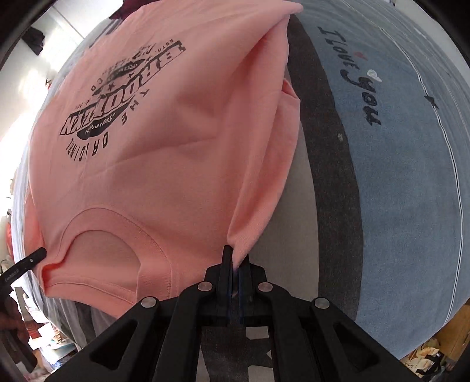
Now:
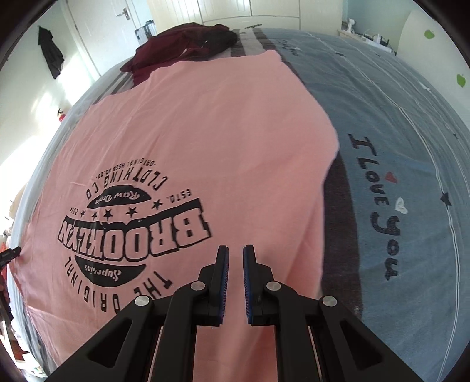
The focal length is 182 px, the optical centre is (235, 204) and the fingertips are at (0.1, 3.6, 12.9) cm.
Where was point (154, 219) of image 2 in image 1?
[145, 67]
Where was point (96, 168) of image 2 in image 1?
[100, 72]
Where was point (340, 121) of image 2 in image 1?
[310, 20]
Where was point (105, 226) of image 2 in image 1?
[108, 95]
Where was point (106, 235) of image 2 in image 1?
[109, 99]
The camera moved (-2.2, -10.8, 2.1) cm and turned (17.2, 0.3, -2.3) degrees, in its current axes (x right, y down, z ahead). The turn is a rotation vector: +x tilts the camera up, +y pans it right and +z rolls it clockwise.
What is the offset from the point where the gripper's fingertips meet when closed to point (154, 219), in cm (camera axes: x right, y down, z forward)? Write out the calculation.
In image 1: (145, 67)
Lens distortion: too large to triangulate
Depth ~ 17.2 cm
Right of the camera ~ -8.2 cm
Down from the camera ~ 1.5 cm
From the fingertips = (right, down, depth) - fingertips = (-8.2, 1.5, 17.2) - (0.1, 3.6, 12.9) = (-8.3, -2.1, 4.3) cm
Between the fingers? no
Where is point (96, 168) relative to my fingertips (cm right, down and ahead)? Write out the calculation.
In image 1: (100, 72)
Lens distortion: too large to triangulate
Depth ~ 22.8 cm
Right of the camera ~ -22.6 cm
Down from the camera ~ -5.8 cm
From the fingertips = (right, down, depth) - fingertips = (-22.6, -5.8, 22.8) - (0.1, 3.6, 12.9) = (-22.7, -9.4, 9.9) cm
Between the fingers? no
